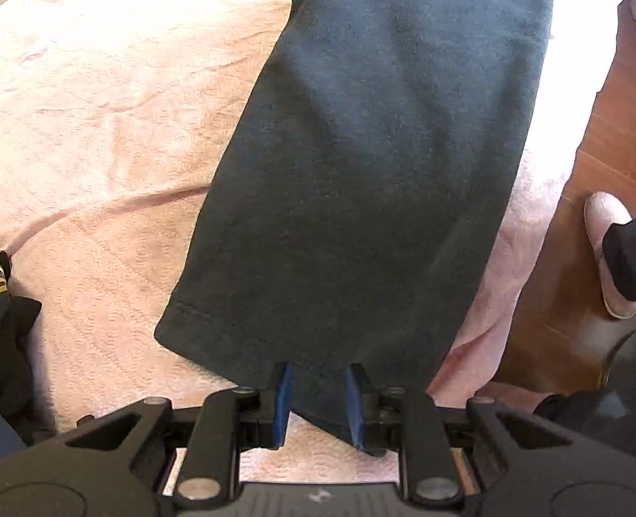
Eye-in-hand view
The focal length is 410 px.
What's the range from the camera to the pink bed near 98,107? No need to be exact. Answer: 0.37 m, roughly.
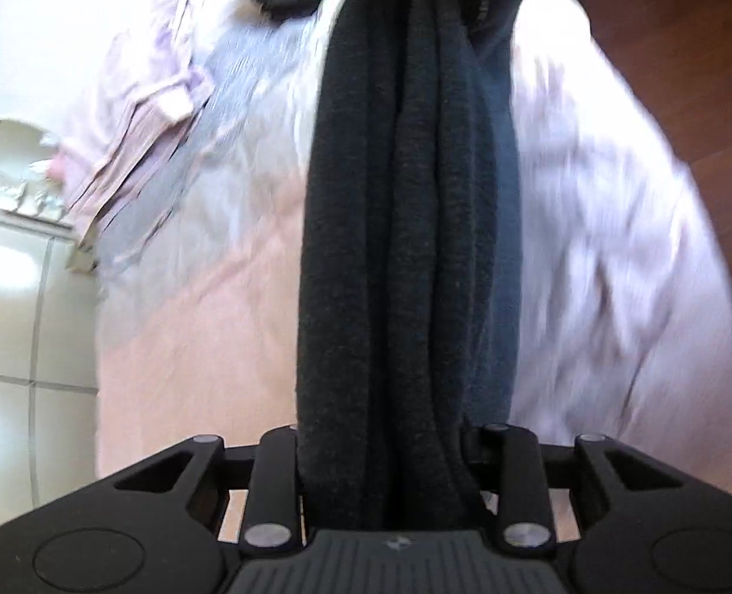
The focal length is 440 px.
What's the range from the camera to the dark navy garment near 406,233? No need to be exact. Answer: 0.10 m, roughly.
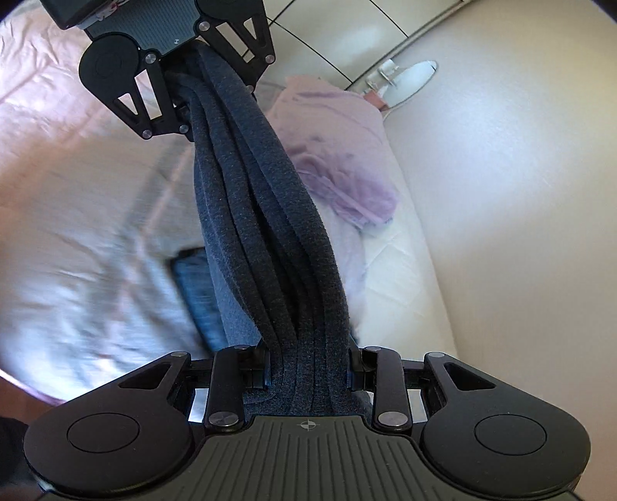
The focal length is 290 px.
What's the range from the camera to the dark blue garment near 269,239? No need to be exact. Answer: 0.11 m, roughly.
